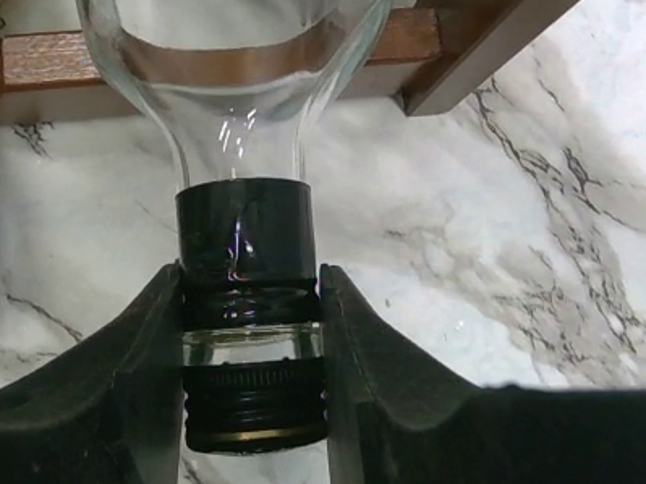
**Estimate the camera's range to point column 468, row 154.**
Its depth is about 8.6 inches.

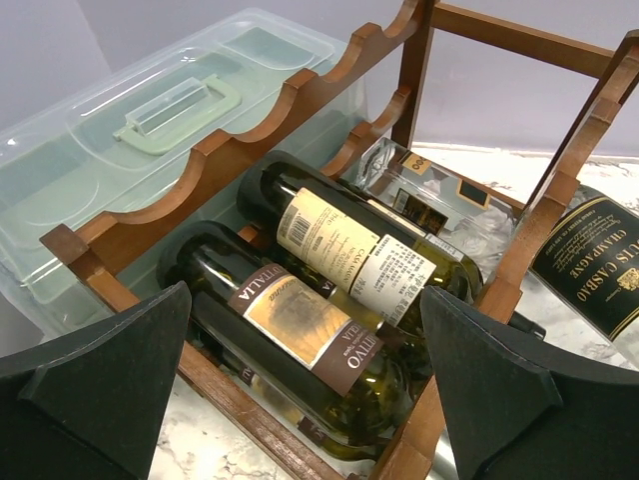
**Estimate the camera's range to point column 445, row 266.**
Its depth is about 11.6 inches.

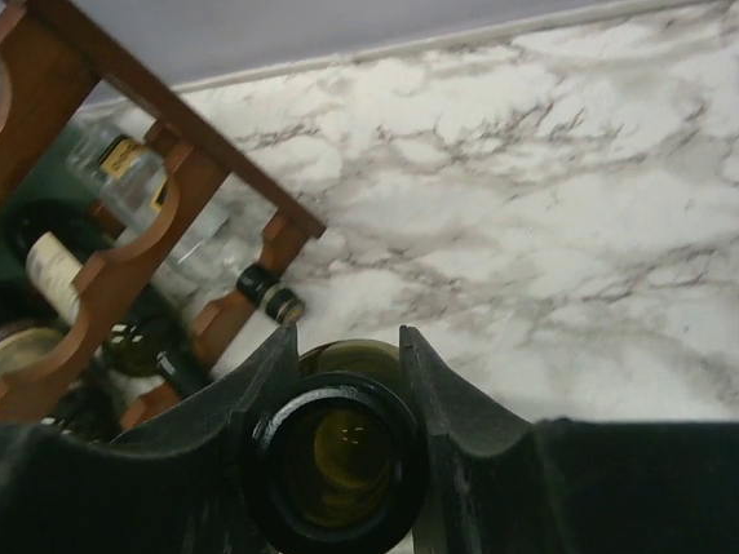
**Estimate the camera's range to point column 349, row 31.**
Its depth is about 19.1 inches.

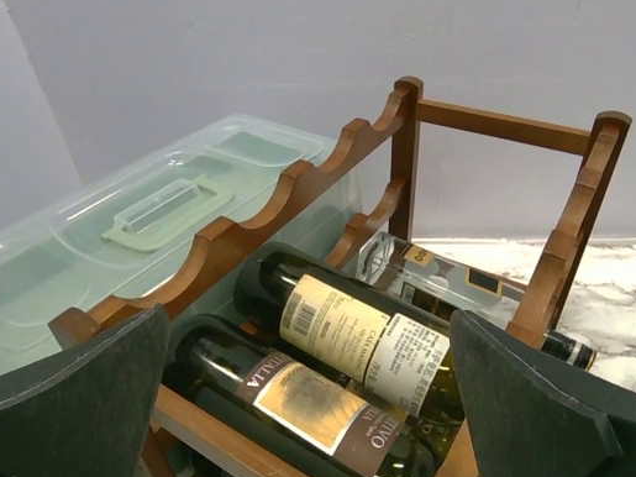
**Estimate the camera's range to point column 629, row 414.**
Its depth is about 2.7 inches.

